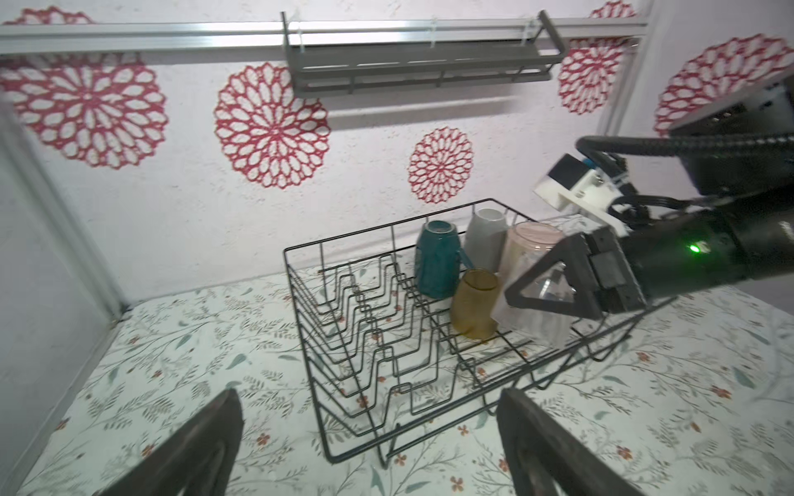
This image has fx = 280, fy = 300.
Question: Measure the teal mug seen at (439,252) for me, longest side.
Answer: 12.6 cm

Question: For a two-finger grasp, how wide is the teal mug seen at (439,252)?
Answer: 8.9 cm

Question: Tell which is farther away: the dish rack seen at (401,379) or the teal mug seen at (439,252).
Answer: the teal mug

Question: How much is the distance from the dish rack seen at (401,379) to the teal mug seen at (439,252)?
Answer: 18.8 cm

